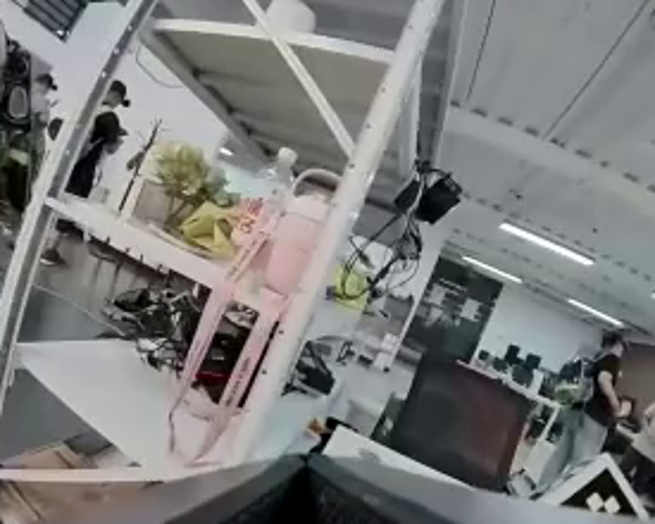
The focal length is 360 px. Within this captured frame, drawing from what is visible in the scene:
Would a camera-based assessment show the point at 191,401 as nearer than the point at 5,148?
Yes

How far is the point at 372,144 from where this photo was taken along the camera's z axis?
0.47 meters

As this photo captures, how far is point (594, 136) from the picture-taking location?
2.47 metres

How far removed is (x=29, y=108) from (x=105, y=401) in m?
1.50

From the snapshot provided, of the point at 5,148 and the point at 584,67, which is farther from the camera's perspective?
the point at 584,67

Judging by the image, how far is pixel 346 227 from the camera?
0.47 meters

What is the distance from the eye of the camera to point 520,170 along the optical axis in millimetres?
3435

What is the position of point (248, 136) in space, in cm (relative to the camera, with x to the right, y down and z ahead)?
(-27.6, -45.2, 123.5)

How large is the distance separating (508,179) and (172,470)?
13.592 ft

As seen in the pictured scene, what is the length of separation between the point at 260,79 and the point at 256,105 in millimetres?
180

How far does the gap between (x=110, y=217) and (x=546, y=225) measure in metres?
4.93

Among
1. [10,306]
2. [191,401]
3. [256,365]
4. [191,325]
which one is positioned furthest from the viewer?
[191,325]

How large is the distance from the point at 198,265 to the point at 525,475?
408.8 cm

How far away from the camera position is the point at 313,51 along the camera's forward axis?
0.58m

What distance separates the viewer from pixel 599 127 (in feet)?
7.66

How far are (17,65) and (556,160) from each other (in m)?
3.73

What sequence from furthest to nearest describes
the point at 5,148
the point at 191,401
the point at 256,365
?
the point at 5,148 → the point at 191,401 → the point at 256,365

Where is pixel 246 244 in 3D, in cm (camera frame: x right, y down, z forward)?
(-12.1, -2.8, 53.0)

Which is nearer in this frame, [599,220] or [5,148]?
[5,148]

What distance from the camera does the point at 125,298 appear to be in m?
2.24

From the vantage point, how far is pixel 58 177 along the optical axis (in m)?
0.60

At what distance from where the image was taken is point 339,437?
30.16 inches

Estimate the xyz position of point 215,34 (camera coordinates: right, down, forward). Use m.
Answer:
(-0.211, -0.449, 0.622)
